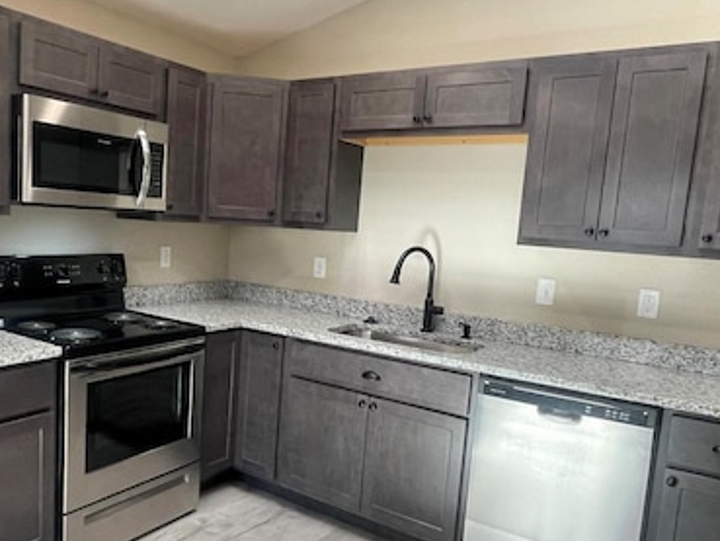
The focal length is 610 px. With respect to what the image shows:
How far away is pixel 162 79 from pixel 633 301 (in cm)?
244

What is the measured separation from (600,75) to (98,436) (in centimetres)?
252

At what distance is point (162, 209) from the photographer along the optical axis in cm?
297

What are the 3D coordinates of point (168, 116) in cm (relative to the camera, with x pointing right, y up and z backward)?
(-98, 78, -303)

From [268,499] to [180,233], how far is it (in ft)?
5.38

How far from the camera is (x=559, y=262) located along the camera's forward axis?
9.90ft

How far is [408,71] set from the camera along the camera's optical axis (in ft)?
9.93

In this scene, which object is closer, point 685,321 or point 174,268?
point 685,321

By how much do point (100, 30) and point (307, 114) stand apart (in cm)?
115

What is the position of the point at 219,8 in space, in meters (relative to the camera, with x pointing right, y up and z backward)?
(-0.77, 1.41, -3.29)

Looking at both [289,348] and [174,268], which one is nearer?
[289,348]

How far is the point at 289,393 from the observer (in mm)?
3060

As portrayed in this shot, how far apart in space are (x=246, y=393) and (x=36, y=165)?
1.55 meters

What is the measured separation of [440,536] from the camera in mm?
2693

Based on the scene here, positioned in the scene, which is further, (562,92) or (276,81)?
(276,81)

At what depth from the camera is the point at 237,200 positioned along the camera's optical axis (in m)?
3.34

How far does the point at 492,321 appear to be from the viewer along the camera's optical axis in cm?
316

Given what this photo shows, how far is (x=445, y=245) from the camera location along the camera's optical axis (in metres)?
3.30

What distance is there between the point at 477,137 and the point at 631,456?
5.03 feet

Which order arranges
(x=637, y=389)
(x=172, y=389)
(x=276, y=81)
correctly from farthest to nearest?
(x=276, y=81), (x=172, y=389), (x=637, y=389)

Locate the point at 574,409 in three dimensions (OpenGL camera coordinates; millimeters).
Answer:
(788, -527, -2396)

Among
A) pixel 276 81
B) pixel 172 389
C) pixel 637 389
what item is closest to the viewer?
pixel 637 389

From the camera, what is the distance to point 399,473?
2.78 m
